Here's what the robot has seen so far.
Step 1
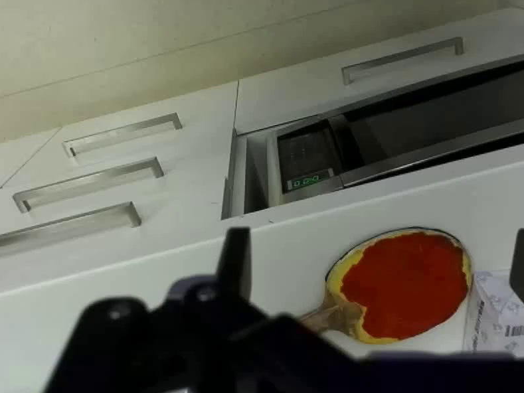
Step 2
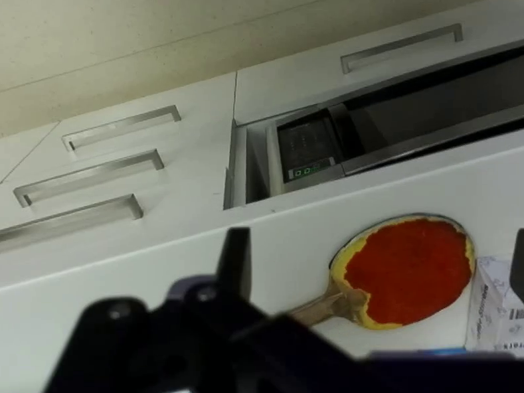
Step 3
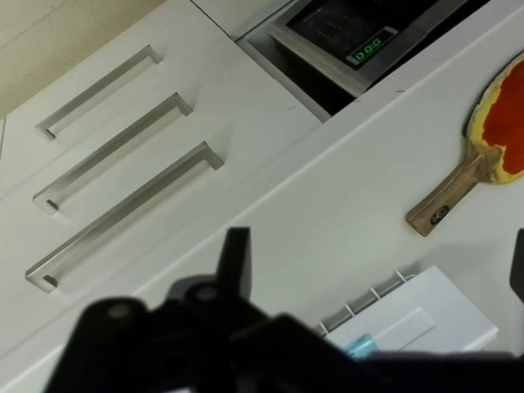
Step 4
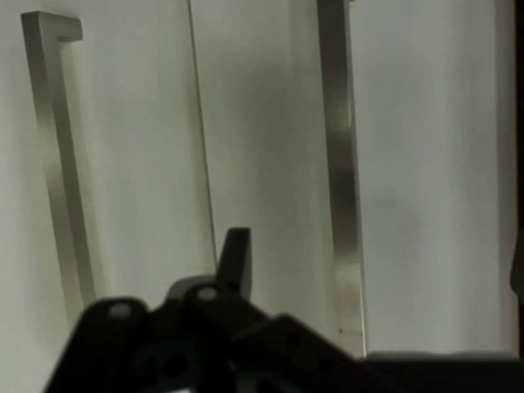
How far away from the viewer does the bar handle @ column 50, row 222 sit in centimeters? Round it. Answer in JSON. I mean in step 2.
{"estimate_cm": 64}

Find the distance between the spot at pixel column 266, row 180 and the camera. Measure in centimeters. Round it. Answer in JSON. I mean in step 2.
{"estimate_cm": 72}

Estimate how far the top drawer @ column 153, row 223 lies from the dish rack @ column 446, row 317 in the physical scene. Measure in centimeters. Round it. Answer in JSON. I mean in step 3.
{"estimate_cm": 32}

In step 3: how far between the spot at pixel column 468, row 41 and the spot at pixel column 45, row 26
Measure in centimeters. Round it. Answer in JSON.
{"estimate_cm": 97}

